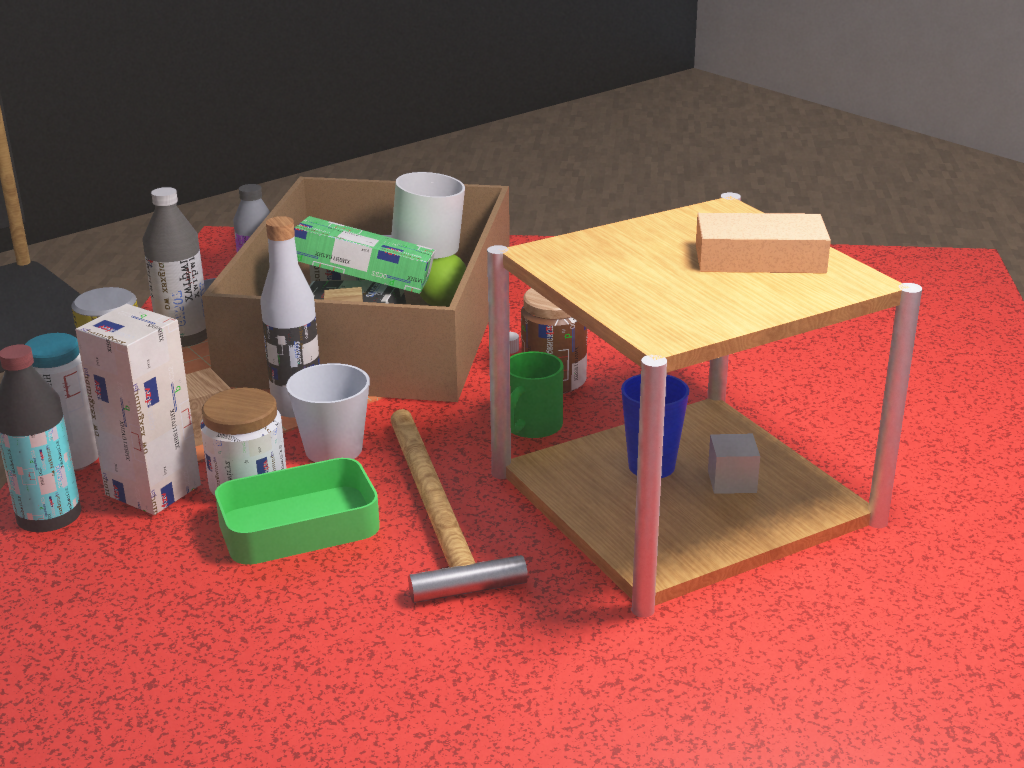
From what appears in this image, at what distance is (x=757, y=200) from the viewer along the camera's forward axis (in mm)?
4442

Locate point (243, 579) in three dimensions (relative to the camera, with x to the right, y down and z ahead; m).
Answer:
(-0.259, 0.188, 1.327)

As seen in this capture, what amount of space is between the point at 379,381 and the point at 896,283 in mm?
624

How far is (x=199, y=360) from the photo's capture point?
5.642 feet

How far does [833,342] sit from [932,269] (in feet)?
0.953

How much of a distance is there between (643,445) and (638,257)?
237mm

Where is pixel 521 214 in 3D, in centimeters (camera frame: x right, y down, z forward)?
(3.0, -53.7, 435.6)

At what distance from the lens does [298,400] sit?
146.5 cm

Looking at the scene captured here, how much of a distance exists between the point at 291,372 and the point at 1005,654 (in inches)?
31.90

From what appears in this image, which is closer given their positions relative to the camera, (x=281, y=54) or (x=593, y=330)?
(x=593, y=330)

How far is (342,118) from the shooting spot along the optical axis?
4.739 meters

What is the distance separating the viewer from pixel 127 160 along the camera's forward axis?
14.048 ft

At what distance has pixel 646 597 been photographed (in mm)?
1259

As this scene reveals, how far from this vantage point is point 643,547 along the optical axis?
4.043ft

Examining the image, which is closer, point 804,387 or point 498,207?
point 804,387

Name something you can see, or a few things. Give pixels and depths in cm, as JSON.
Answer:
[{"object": "bottle", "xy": [286, 314], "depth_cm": 152.9}]

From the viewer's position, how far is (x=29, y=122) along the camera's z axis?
158.95 inches

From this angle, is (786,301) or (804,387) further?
(804,387)
